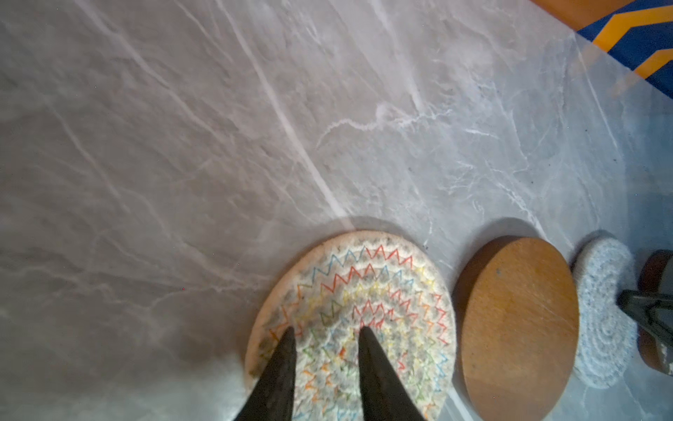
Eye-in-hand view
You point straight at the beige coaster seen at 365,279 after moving eighteen millimetres right and ten millimetres up.
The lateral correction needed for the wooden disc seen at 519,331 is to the right.
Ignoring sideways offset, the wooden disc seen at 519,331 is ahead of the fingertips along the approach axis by thirty-three millimetres.
